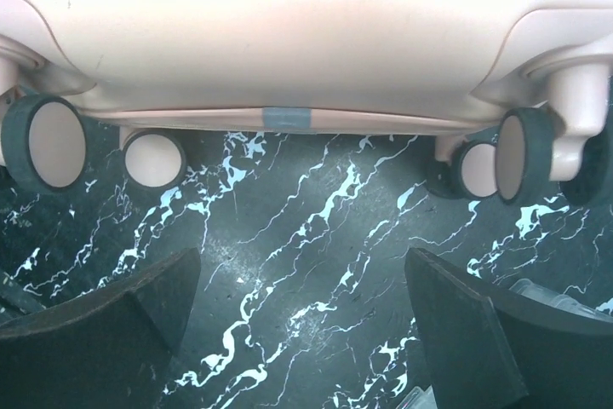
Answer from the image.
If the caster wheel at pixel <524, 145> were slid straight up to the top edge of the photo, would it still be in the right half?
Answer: yes
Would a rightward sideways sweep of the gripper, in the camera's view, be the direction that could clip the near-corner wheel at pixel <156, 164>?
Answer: no
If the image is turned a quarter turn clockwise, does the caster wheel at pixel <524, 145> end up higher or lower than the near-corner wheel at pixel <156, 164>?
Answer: lower
